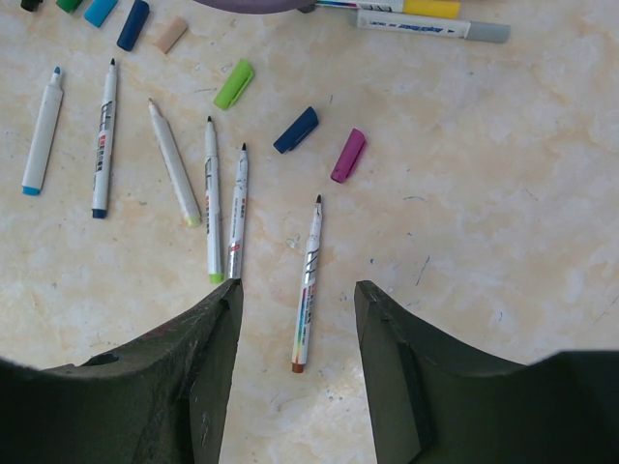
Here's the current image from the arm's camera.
How far does the light green cap @ (234, 84) lie from the point of view of this shot?
The z-distance from the camera to the light green cap @ (234, 84) is 301 mm.
From where this photo was taken, how far away is the magenta cap @ (348, 155)?
The magenta cap @ (348, 155) lies at roughly 289 mm from the camera.
need distance the brown-tailed marker @ (308, 279) to the magenta cap @ (348, 155)
The Euclidean distance from the brown-tailed marker @ (308, 279) to the magenta cap @ (348, 155) measures 100 mm.
What's the z-distance of the brown-tailed marker @ (308, 279) from the camera?
Relative to the camera, the brown-tailed marker @ (308, 279) sits at a depth of 286 mm.
From the camera, how far is the pen caps @ (295, 130)?
Measured from the camera, the pen caps @ (295, 130) is 294 mm away.
The beige cap @ (171, 34): less than 460 mm from camera? (yes/no)
Yes
the point at (602, 171) further than 200 mm from cam
(yes/no)
Yes
Estimate how far the pen caps @ (295, 130) lies from the beige cap @ (171, 34) in the physical scene.
The Euclidean distance from the beige cap @ (171, 34) to the pen caps @ (295, 130) measures 136 mm.
